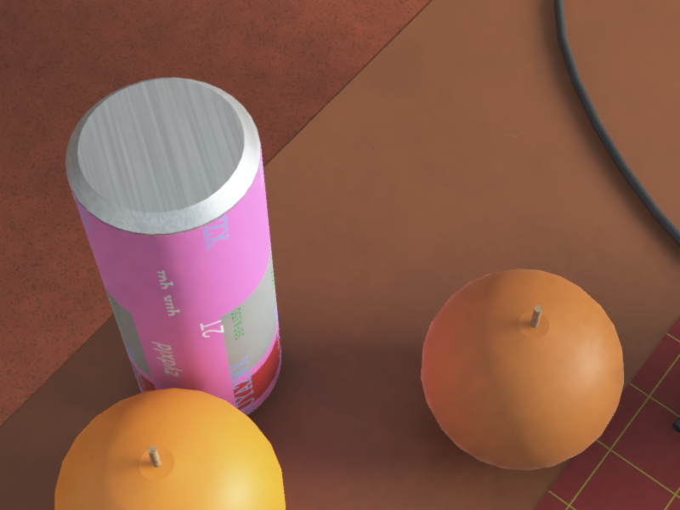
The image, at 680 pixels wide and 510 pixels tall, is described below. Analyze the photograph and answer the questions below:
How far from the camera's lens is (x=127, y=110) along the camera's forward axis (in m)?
0.32

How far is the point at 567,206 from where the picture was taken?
1.535 ft

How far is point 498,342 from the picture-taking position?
367mm

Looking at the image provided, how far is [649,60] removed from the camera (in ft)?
1.67

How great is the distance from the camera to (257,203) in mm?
328

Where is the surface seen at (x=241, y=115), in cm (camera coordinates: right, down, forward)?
(-2.7, -3.8, 32.4)

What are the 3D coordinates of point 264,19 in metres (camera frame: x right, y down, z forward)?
(-0.113, -0.354, 1.768)

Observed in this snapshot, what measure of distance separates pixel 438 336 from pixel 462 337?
1.2cm

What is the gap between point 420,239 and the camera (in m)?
0.46

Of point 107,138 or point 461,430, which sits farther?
point 461,430

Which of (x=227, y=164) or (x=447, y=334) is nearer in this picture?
(x=227, y=164)

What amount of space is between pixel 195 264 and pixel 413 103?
199mm

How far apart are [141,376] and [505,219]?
0.519 ft

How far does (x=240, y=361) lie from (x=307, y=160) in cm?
12.5

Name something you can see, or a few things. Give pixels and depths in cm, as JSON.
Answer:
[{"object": "can", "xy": [181, 235], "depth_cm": 30.9}]

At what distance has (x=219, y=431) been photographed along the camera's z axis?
1.155ft

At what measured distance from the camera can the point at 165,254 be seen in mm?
315

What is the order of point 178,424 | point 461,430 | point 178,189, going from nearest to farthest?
point 178,189 → point 178,424 → point 461,430
